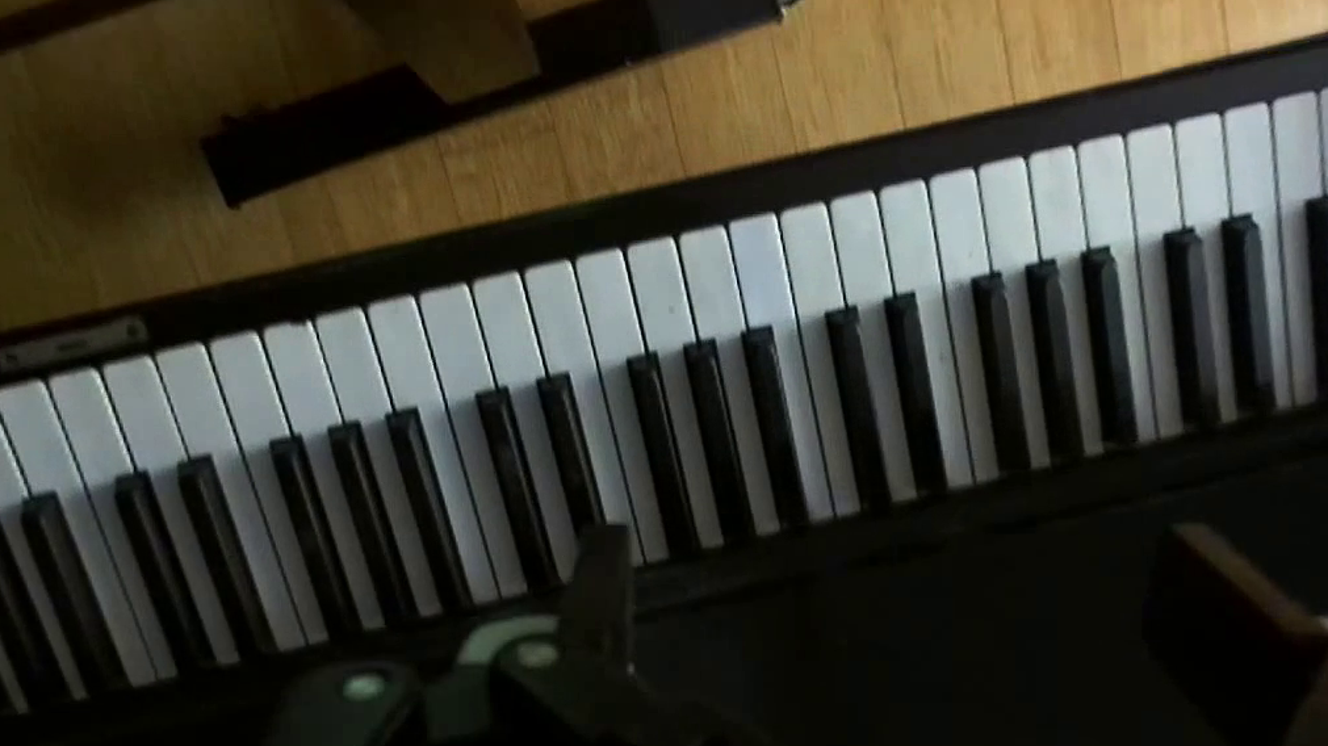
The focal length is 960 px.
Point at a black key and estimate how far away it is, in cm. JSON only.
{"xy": [201, 482], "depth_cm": 43.0}
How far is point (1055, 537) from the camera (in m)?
0.411
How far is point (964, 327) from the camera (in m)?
0.453
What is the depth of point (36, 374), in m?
0.436
